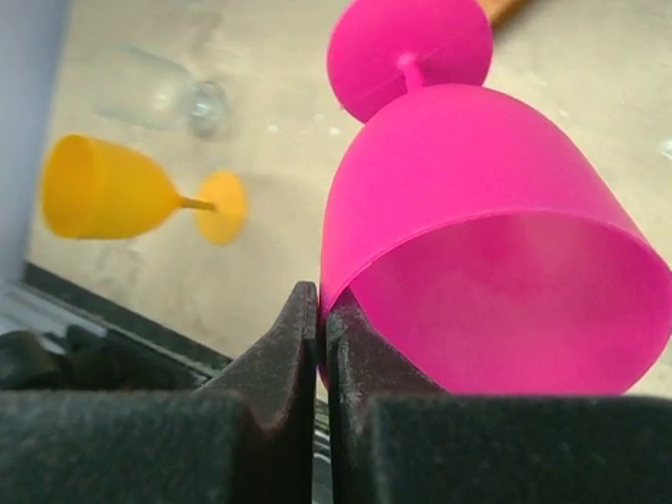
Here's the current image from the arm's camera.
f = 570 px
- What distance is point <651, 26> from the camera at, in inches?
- 14.0 in
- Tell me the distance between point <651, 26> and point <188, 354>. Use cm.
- 49.6 cm
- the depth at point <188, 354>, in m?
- 0.593 m
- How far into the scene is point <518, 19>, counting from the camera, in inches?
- 15.9 in
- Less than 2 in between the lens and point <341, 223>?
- Nope
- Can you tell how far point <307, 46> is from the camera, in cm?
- 51.4 cm
